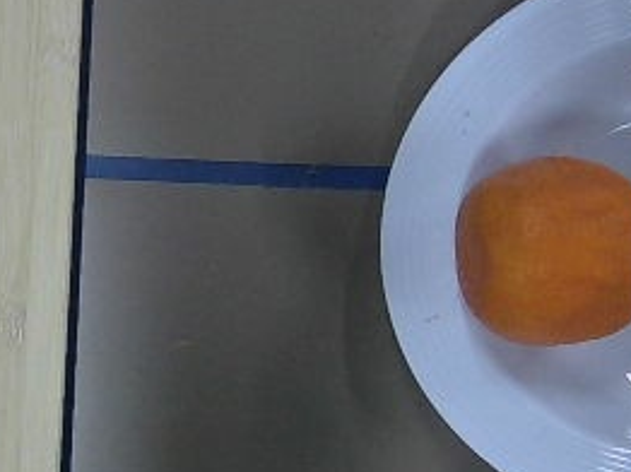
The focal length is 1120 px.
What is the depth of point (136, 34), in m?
0.466
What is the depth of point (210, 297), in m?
0.478
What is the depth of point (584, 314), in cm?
43.1
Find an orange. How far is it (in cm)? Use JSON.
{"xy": [559, 244], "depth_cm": 42.8}
